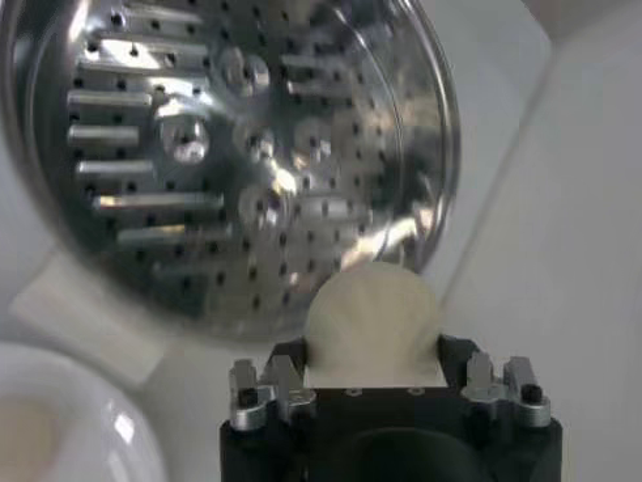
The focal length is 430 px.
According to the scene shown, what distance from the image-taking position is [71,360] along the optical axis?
389 millimetres

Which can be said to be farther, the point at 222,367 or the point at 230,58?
the point at 222,367

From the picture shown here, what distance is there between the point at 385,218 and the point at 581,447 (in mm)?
247

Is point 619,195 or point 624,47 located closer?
point 619,195

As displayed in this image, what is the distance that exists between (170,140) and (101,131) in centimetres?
4.3

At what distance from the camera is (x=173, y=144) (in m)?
0.318

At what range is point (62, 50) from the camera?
11.21 inches

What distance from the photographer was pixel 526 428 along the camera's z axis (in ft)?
0.464

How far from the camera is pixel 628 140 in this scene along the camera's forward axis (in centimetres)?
47.9

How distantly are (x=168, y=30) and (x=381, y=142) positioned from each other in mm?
185

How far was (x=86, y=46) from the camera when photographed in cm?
29.6

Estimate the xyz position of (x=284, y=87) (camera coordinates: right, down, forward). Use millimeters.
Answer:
(-29, -123, 353)

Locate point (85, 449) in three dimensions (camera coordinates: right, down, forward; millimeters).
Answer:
(-210, 187, 403)

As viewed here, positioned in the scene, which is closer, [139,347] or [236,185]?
[139,347]

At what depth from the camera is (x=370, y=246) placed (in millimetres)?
372

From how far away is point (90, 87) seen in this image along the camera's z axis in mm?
296

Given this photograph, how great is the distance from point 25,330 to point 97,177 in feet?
0.633

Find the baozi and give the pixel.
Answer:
[371,318]
